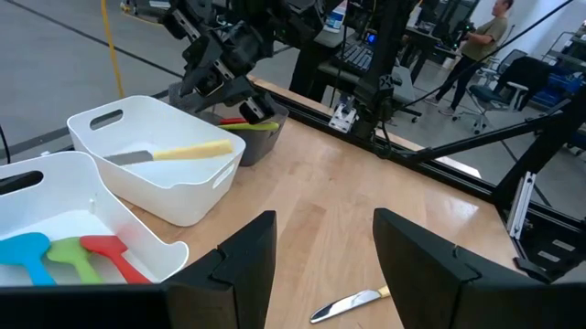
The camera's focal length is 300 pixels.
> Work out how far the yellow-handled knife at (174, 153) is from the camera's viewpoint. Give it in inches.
18.6 in
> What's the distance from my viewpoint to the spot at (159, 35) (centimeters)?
353.9 cm
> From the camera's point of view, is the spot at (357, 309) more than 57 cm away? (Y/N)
N
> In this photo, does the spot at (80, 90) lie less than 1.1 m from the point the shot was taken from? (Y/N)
N
